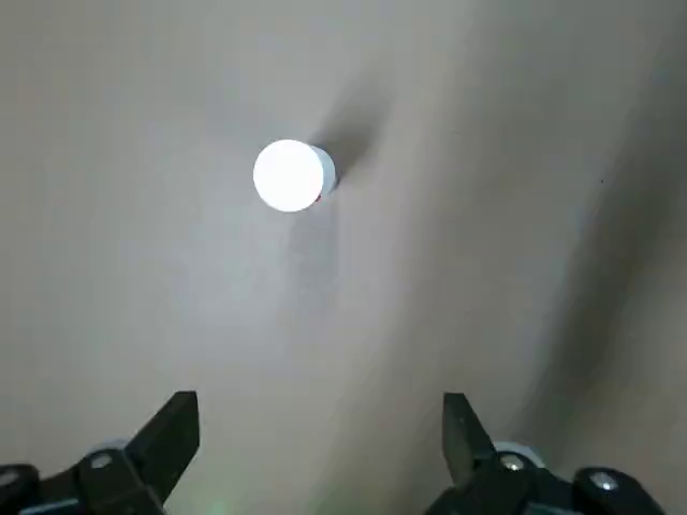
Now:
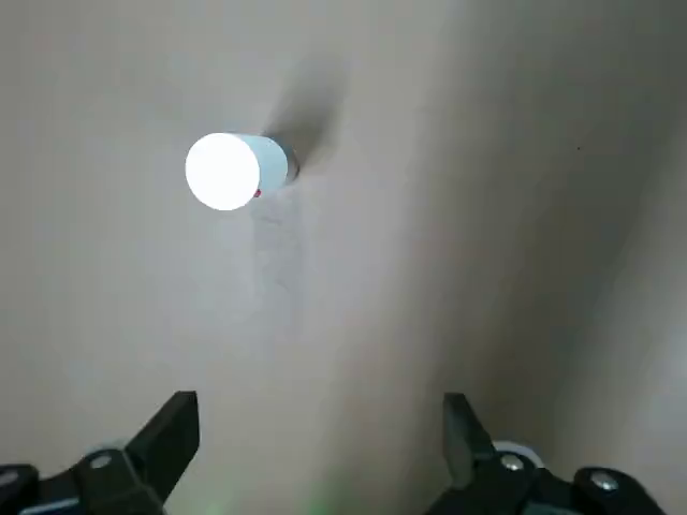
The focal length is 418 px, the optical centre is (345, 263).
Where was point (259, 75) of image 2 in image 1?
[310, 87]
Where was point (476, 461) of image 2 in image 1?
on the gripper
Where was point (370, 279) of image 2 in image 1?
[397, 287]
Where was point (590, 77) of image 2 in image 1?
[618, 115]
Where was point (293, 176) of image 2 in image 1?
[335, 184]
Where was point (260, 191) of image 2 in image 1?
[320, 196]
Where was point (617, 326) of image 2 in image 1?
[625, 349]
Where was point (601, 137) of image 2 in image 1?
[624, 171]
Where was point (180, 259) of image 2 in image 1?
[216, 254]
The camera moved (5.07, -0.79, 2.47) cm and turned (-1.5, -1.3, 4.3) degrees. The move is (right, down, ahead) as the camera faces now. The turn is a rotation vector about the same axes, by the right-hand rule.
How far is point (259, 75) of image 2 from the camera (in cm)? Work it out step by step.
Match in image 1: (310, 87)
Lens distortion: small
Without the rotation = (310, 87) rotated by (1.5, 1.3, -4.3) degrees = (306, 77)
Shift in x = 306 − 259 = 47 px
Pixels from centre = 306 − 345 = -39 px
Depth = (focal length × move right − pixels from centre × move ahead) ÷ shift = (418 × 5.07 − (-39) × 2.47) ÷ 47 = (2119.26 − (-96.33)) ÷ 47 = 2215.59 ÷ 47 = 47.1 cm
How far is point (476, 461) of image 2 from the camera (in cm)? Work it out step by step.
Match in image 1: it moves with the camera, so can't triangulate
Depth by eye ≈ 10.6 cm
